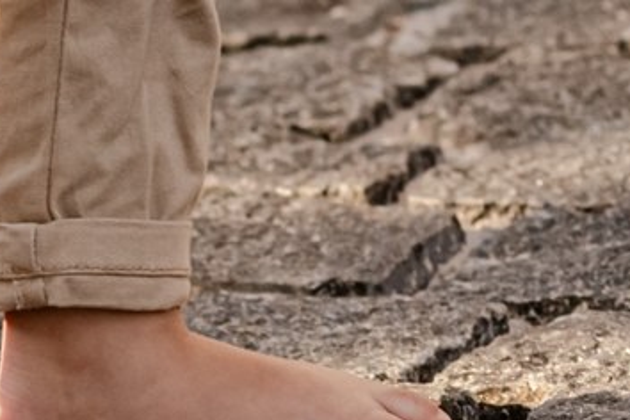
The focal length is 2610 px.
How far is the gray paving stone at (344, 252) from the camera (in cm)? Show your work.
Endpoints: (193, 235), (457, 252)
Real span ≈ 32.2 cm
Span in pixels = √((457 − 193)² + (252 − 235)²) = 265 px
Distance = focal length × real span / span in pixels = 2610 × 32.2 / 265 = 317.1 cm
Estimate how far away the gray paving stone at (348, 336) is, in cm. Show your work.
Endpoints: (190, 324), (506, 328)
Real span ≈ 34.8 cm
Span in pixels = √((506 − 190)² + (328 − 324)²) = 316 px
Distance = focal length × real span / span in pixels = 2610 × 34.8 / 316 = 287.4 cm
